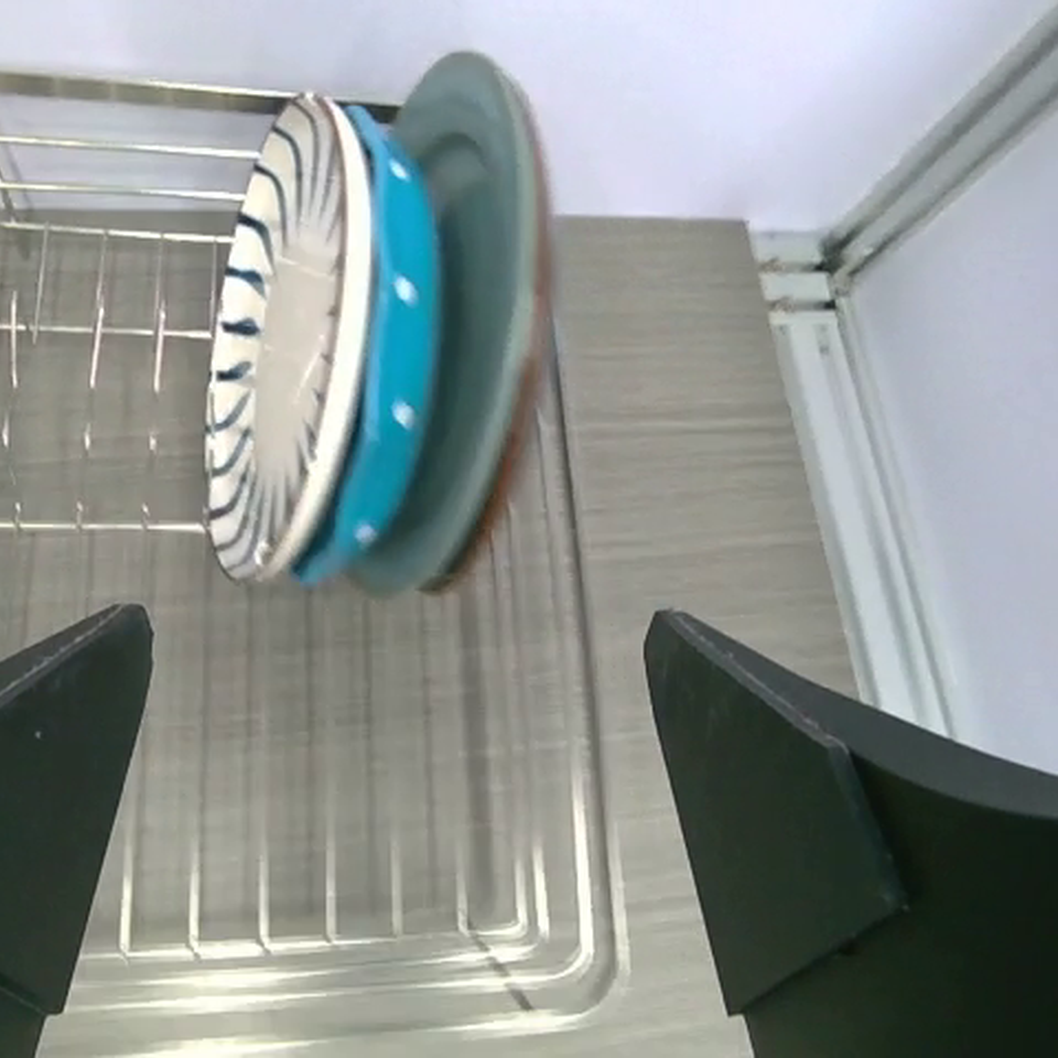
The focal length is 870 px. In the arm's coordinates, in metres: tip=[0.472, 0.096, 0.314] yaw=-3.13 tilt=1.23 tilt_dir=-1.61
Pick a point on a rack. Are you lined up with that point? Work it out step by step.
Rack: at (364, 843)
Going straight down, the gripper lands at: (323, 770)
Gap right in the image: about 0.022 m
Gap up in the image: about -0.034 m
Image right, in the arm's axes = (cos(yaw), sin(yaw)) = (cos(-3.13), sin(-3.13)) = (-1.000, -0.012)
Image up, in the arm's axes = (-sin(yaw), cos(yaw)) = (0.012, -1.000)
Move = gap right * image right + gap up * image up = 0.022 * (-1.000, -0.012) + (-0.034) * (0.012, -1.000) = (-0.022, 0.034) m
Goal = tip + move = (0.472, 0.096) + (-0.022, 0.034) = (0.450, 0.130) m
Length of the move = sqrt((-0.022)^2 + 0.034^2) = 0.040 m
Lined up (within 0.02 m)? 0.040 >= 0.02, so no
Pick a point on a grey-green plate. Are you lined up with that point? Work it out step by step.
Grey-green plate: at (461, 122)
Going straight down, the gripper lands at: (323, 770)
Gap right in the image: about 0.035 m
Gap up in the image: about 0.217 m
Image right, in the arm's axes = (cos(yaw), sin(yaw)) = (cos(-3.13), sin(-3.13)) = (-1.000, -0.012)
Image up, in the arm's axes = (-sin(yaw), cos(yaw)) = (0.012, -1.000)
Move = gap right * image right + gap up * image up = 0.035 * (-1.000, -0.012) + 0.217 * (0.012, -1.000) = (-0.032, -0.217) m
Goal = tip + move = (0.472, 0.096) + (-0.032, -0.217) = (0.440, -0.121) m
Length of the move = sqrt((-0.032)^2 + (-0.217)^2) = 0.219 m
Lined up (within 0.02 m)? 0.219 >= 0.02, so no
